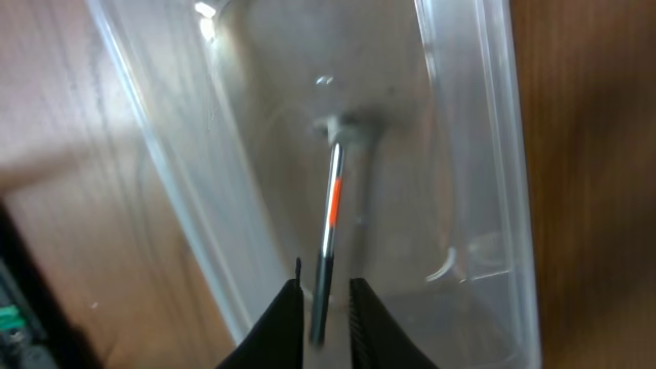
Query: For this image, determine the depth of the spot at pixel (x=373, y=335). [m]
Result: Depth: 0.065 m.
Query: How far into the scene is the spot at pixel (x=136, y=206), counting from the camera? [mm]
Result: Its depth is about 298 mm.
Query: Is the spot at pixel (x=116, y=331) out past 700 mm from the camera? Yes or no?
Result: No.
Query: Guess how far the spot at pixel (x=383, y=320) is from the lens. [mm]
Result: Somewhere near 70 mm.
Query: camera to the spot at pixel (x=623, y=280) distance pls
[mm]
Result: Estimated at 301 mm.
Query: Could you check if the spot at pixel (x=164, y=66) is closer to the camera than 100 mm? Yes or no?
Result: No.
